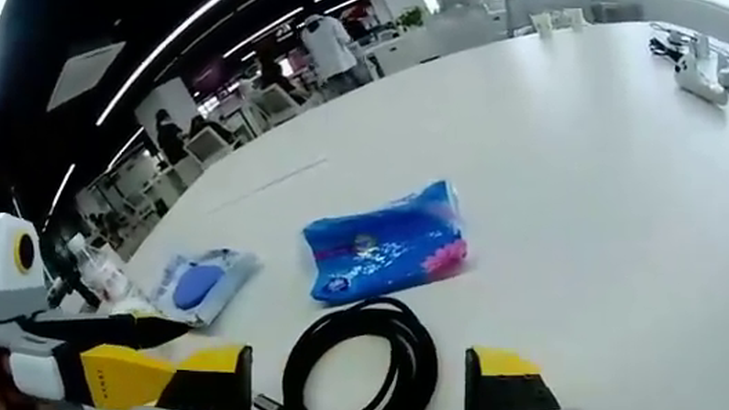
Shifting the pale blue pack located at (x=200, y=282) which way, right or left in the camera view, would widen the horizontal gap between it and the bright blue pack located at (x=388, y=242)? left
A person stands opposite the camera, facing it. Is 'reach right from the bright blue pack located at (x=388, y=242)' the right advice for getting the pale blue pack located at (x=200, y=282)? yes
